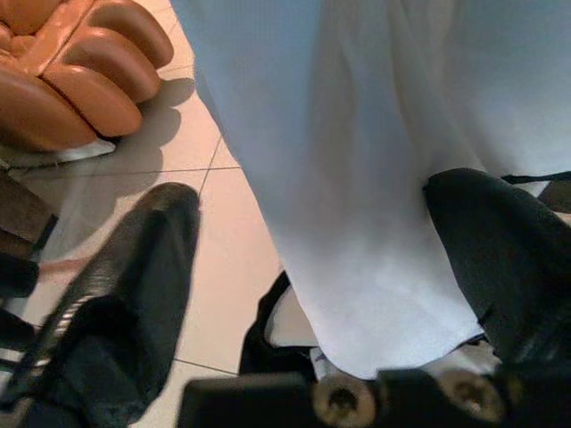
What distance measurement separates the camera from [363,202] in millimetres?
98

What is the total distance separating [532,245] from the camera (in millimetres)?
63

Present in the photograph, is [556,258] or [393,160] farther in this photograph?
[393,160]

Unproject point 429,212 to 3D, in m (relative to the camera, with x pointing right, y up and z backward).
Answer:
(0.040, -0.001, -0.098)

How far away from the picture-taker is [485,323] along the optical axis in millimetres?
77

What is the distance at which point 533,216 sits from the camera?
66 mm

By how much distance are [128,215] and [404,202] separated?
7.1 centimetres

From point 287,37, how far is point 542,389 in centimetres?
8.0

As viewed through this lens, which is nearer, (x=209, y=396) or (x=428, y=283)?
(x=209, y=396)

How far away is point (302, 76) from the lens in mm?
85

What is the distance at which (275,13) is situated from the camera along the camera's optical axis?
80mm

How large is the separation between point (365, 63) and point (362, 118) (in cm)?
1.4

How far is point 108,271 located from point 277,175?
4.9cm

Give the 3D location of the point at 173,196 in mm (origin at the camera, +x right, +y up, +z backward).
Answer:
(-26, 3, -82)

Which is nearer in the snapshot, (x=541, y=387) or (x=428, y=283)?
(x=541, y=387)

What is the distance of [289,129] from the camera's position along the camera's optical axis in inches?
3.56

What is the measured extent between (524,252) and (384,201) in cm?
3.9

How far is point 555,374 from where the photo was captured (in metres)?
0.049

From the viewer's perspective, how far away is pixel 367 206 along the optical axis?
0.324 feet

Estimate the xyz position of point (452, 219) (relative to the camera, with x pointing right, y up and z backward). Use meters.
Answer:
(0.041, -0.003, -0.087)

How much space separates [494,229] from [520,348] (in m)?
0.023
